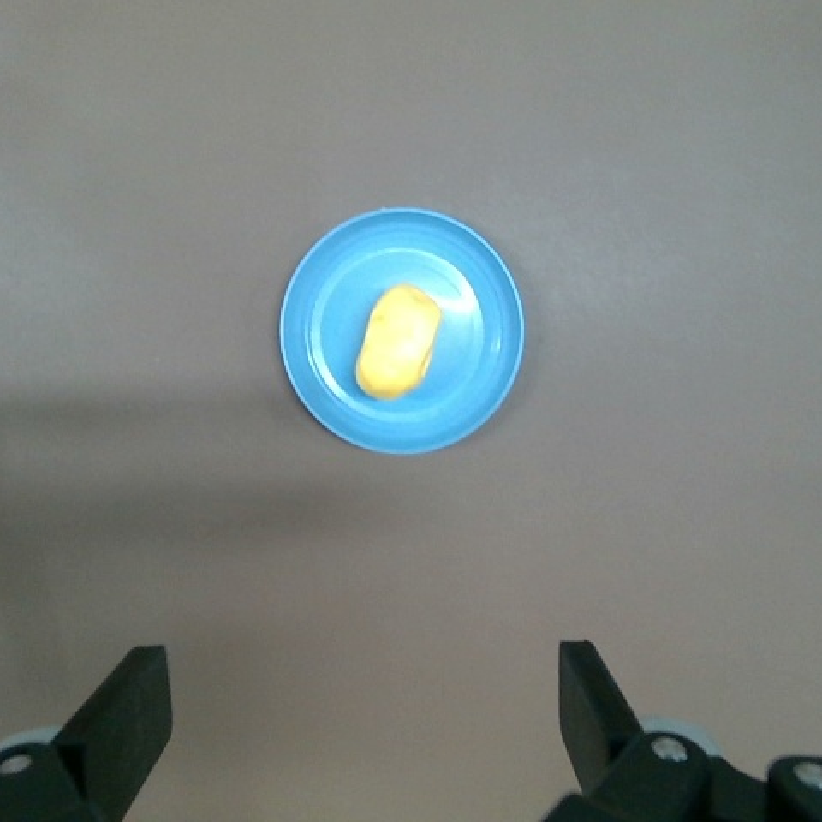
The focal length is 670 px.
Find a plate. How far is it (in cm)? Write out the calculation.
Location: (382, 249)
Opposite edges: (402, 209), (402, 452)
Apparent size = 452 - 209 = 243 px
Physical size ≈ 19.9 cm
Depth = focal length × physical size / apparent size = 670 × 19.9 / 243 = 54.9 cm
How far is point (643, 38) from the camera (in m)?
0.530
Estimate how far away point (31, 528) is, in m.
0.583
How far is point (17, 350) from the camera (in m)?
0.562
